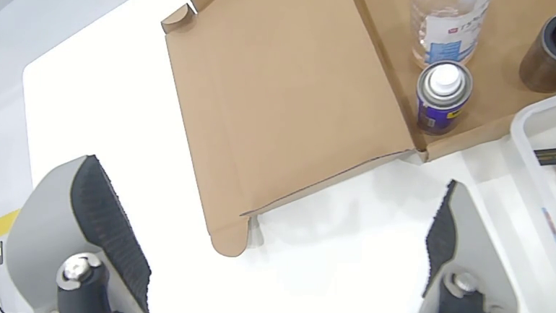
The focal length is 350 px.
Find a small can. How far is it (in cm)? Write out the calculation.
Pixel: (444, 87)
Edges: (417, 97), (468, 97)
Apparent size = 468 - 417 = 51 px
Real size ≈ 4.1 cm
Depth = focal length * real size / apparent size = 350 * 4.1 / 51 = 28.1 cm
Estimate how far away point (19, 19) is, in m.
1.97
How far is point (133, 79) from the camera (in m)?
0.53
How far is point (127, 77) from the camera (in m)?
0.54
